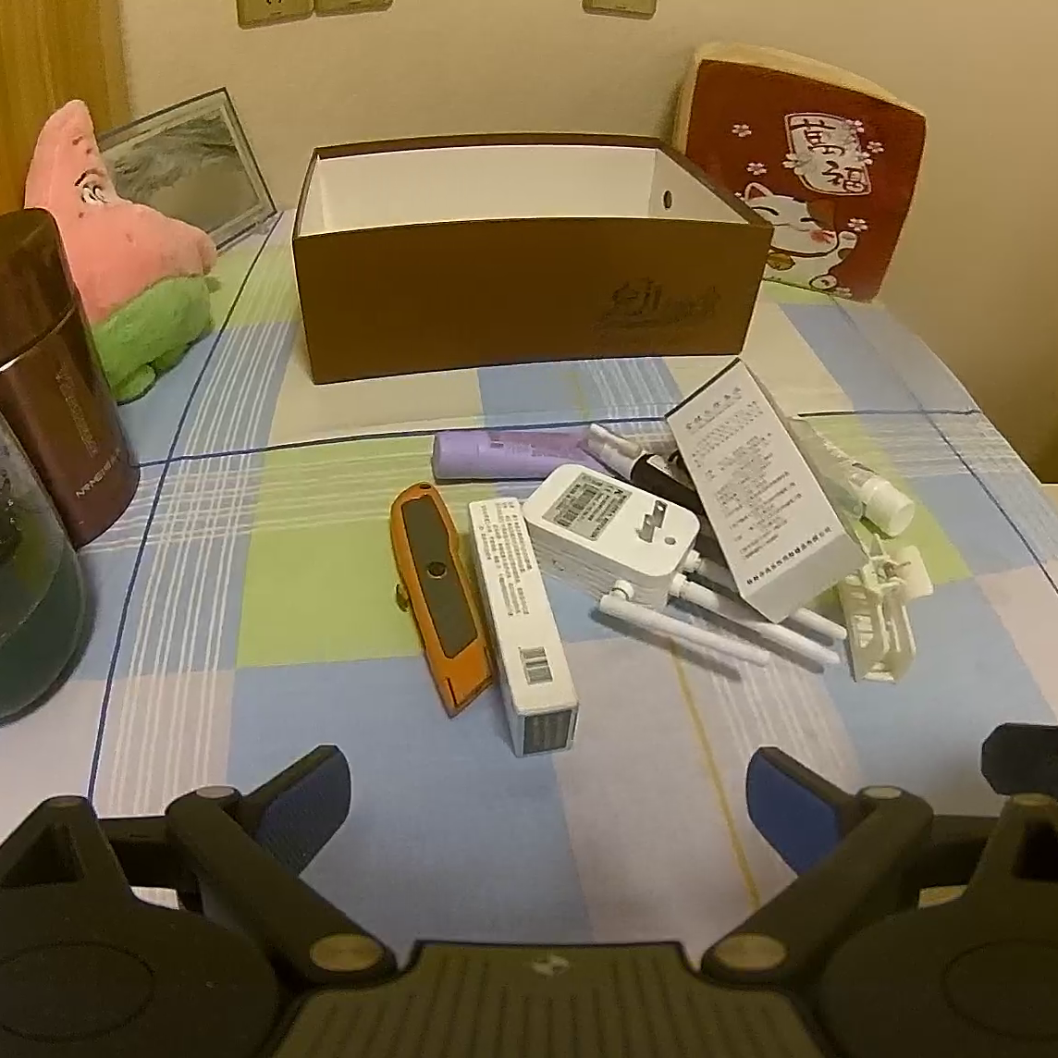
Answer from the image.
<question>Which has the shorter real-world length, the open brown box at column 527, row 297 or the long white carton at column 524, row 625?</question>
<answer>long white carton</answer>
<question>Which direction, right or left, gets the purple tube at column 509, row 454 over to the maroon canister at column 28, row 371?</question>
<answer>left</answer>
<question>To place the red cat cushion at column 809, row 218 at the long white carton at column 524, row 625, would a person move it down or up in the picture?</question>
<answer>down</answer>
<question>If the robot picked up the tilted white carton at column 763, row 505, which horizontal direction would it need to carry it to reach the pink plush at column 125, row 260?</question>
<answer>left</answer>
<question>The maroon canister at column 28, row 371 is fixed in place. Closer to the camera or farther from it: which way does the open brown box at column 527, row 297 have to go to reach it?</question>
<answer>closer</answer>
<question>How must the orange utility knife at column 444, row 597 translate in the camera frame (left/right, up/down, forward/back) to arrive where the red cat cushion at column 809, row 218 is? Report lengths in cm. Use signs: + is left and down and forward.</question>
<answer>-30.6, -36.7, +24.2</answer>
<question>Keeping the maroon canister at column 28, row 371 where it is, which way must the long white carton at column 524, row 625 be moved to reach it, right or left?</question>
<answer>left</answer>
